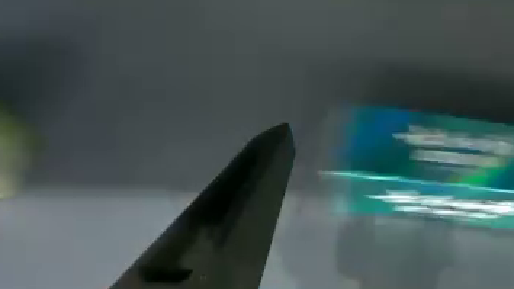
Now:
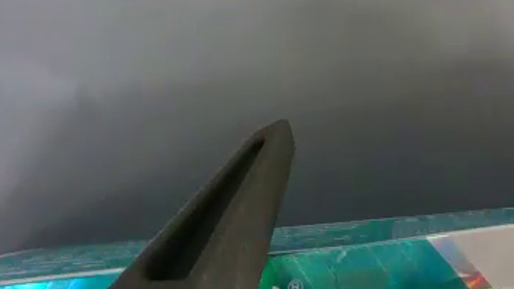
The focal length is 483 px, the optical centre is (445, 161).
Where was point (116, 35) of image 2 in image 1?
[390, 72]
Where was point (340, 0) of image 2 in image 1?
[504, 72]
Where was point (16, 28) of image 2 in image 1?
[345, 62]
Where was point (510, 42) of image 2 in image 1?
out of view
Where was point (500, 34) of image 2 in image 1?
out of view
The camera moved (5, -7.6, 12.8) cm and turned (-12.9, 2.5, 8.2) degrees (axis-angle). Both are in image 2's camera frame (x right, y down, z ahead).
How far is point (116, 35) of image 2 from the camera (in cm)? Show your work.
In image 1: (390, 72)
Lens distortion: small
With the camera's turn undone = (390, 72) rotated by (12.9, -2.5, -8.2) degrees = (343, -37)
Disparity in x = 343 − 116 = 227 px
Pixels from centre = 343 − 445 = -102 px
Depth = (focal length × move right − pixels from centre × move ahead) ÷ disparity = (483 × 5 − (-102) × 12.8) ÷ 227 = (2415 − (-1305.6)) ÷ 227 = 3720.6 ÷ 227 = 16.4 cm
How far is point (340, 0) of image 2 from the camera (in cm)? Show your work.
In image 1: (504, 72)
Lens distortion: small
With the camera's turn undone = (504, 72) rotated by (12.9, -2.5, -8.2) degrees = (464, -53)
Disparity in x = 464 − 340 = 124 px
Pixels from centre = 464 − 445 = 19 px
Depth = (focal length × move right − pixels from centre × move ahead) ÷ disparity = (483 × 5 − 19 × 12.8) ÷ 124 = (2415 − 243.2) ÷ 124 = 2171.8 ÷ 124 = 17.5 cm
